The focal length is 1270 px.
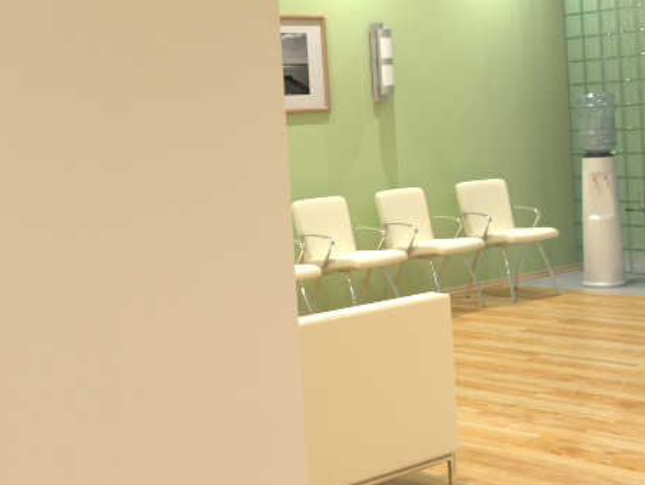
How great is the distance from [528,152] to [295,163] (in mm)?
2448

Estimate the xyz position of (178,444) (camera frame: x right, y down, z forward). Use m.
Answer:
(-0.39, 0.55, 3.57)

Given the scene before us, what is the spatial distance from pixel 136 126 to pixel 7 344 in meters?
0.66

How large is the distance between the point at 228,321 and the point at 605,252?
258 inches

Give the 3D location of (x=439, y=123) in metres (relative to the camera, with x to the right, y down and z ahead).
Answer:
(0.91, -0.92, 9.81)

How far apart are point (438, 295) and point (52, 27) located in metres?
2.02

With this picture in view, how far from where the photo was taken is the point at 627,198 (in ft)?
34.0

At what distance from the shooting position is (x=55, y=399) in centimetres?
333

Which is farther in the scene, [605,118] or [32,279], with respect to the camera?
[605,118]

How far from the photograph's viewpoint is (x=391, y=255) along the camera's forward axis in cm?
858

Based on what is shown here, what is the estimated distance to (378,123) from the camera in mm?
9418

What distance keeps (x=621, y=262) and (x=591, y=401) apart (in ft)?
12.7

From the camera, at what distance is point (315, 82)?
29.6 feet

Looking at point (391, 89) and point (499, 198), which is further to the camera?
point (499, 198)

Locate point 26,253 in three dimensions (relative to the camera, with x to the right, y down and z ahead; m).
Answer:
(-0.74, 0.03, 3.26)

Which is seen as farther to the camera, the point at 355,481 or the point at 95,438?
the point at 355,481

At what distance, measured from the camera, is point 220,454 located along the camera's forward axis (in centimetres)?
366

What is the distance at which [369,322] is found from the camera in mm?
4554

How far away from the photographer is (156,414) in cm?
352

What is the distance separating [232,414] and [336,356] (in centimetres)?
85

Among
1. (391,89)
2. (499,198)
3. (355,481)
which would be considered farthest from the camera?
(499,198)

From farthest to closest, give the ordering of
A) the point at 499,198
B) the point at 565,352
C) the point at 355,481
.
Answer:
the point at 499,198
the point at 565,352
the point at 355,481

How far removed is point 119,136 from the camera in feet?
11.2
